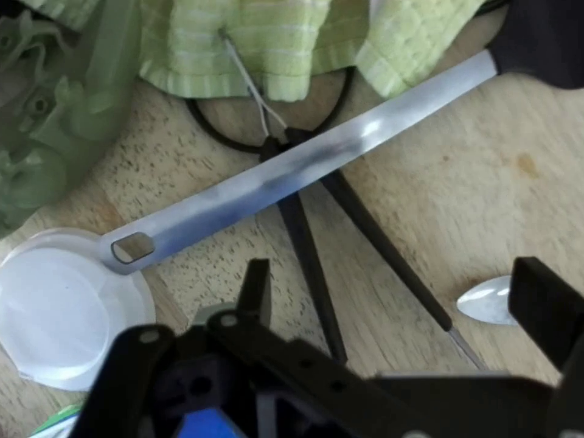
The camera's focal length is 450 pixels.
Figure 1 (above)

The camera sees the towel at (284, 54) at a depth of 19.2 cm.
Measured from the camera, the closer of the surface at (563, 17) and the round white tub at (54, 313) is the surface at (563, 17).
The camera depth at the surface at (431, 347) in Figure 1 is 23.5 cm.
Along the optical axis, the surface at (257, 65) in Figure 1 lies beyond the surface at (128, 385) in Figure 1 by 12.8 cm.
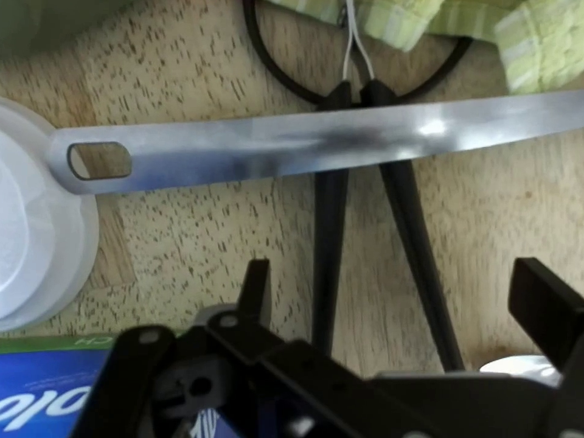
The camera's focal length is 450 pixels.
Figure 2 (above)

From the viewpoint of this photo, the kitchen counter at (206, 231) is 18.2 cm away.
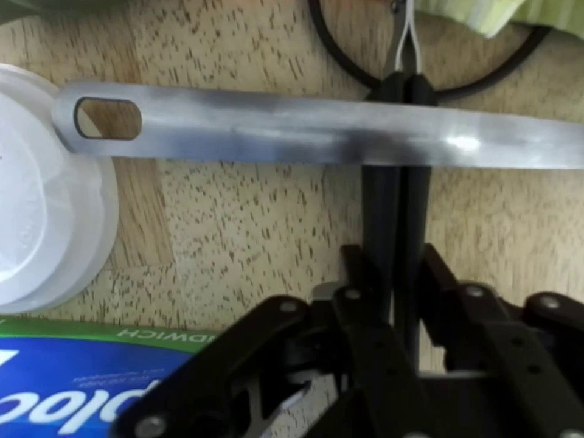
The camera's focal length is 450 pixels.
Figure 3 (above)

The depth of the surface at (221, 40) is 16.5 cm.
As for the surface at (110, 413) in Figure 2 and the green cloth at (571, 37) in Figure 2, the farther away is the green cloth at (571, 37) in Figure 2.
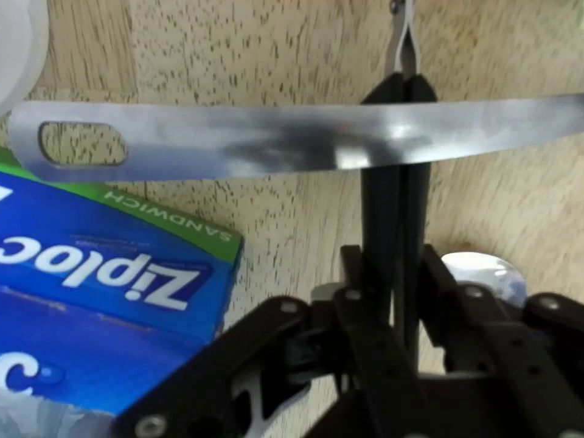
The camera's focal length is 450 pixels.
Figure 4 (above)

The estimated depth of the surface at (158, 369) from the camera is 13.4 cm.
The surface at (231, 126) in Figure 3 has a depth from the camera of 12.6 cm.
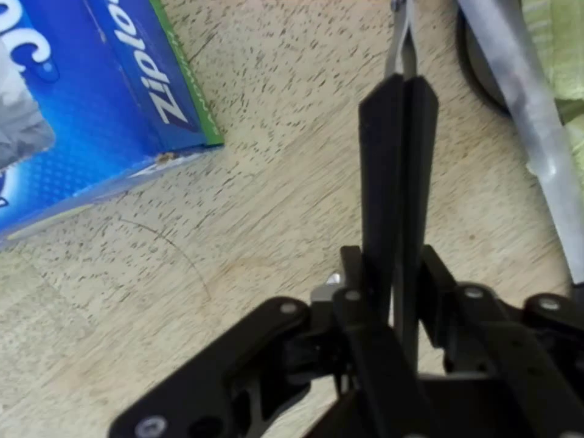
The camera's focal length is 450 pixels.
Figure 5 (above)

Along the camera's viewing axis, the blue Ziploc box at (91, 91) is 16.1 cm out.
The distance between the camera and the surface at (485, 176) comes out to 21.9 cm.
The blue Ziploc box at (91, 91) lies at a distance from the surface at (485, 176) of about 17.9 cm.
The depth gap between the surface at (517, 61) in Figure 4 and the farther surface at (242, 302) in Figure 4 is 4.9 cm.
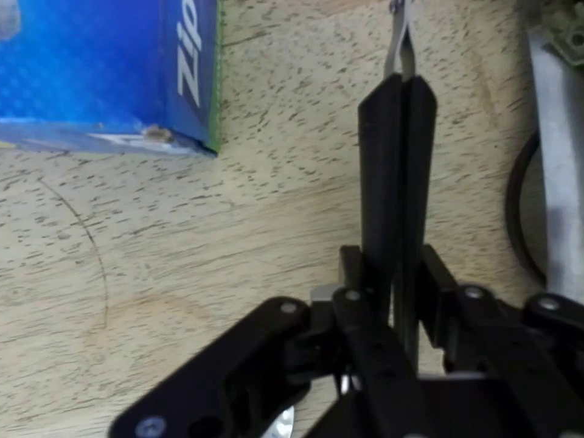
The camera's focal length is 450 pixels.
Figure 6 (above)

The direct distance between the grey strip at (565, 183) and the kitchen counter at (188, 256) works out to 15.3 cm.
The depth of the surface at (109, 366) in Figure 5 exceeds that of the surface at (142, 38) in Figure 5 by 8.7 cm.
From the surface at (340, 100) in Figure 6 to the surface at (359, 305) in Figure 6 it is 9.8 cm.
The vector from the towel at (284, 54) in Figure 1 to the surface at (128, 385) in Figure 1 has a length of 14.7 cm.
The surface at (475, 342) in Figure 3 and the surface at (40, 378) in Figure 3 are 13.6 cm apart.
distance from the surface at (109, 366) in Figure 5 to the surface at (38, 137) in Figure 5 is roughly 16.3 cm
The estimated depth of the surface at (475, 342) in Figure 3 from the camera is 10.2 cm.
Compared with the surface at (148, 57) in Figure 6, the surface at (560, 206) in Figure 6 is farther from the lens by 5.7 cm.
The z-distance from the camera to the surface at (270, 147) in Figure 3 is 12.9 cm.
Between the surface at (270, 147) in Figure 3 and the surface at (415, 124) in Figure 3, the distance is 4.2 cm.
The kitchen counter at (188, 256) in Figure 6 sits 18.9 cm from the camera.
